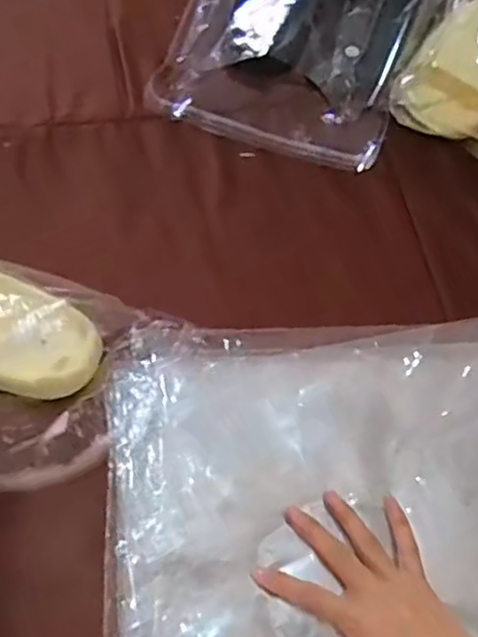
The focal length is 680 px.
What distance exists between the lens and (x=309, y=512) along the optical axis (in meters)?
0.534

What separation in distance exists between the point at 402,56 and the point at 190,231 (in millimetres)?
282

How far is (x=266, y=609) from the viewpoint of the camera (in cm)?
50.3

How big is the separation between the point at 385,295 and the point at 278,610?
0.968 feet

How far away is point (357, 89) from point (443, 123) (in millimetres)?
93

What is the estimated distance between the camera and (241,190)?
0.663m

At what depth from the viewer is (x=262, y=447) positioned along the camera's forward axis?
1.805 feet

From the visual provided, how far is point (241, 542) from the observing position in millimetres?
525

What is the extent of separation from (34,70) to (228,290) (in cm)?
33.7

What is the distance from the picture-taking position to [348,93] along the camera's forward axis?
0.699m

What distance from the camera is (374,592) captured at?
1.612ft

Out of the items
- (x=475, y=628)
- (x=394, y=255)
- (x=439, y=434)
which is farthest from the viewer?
(x=394, y=255)

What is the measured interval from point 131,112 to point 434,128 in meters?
0.304

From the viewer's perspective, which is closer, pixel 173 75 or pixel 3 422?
pixel 3 422

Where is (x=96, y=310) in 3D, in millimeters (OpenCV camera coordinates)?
(-119, -6, 569)

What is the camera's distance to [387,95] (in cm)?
68.7

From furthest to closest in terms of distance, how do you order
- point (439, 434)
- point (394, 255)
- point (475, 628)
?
point (394, 255)
point (439, 434)
point (475, 628)

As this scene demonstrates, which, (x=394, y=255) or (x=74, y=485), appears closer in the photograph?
(x=74, y=485)

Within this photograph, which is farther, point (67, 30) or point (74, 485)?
point (67, 30)

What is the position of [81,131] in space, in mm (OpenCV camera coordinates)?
(-156, -184, 685)

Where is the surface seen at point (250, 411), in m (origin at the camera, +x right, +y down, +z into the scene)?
(0.010, 0.078, 0.561)

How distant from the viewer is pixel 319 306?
62.2 centimetres

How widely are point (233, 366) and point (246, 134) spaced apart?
0.262 m
